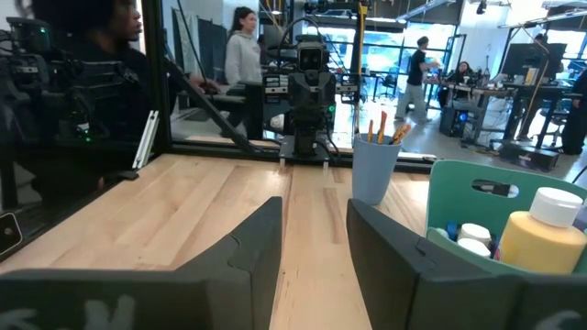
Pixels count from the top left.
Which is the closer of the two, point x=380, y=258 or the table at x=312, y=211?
Point x=380, y=258
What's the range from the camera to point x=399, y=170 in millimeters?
751 mm
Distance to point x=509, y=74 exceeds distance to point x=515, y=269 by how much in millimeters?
3822 mm
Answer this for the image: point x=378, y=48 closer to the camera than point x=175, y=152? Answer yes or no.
No
